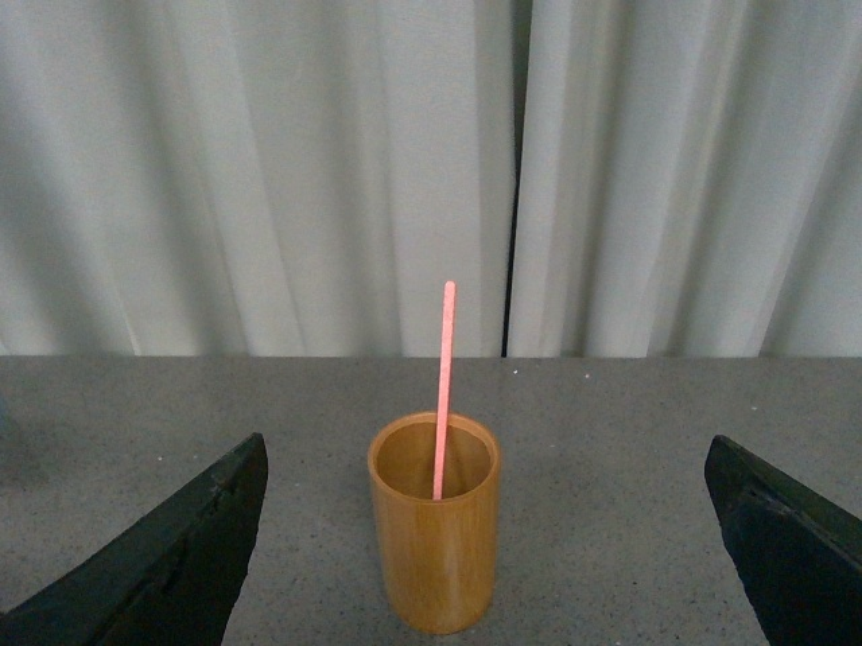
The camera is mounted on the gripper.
how far is the cup away from the gripper tips
Give it in cm. Tell me briefly.
Close to 22.9 centimeters.
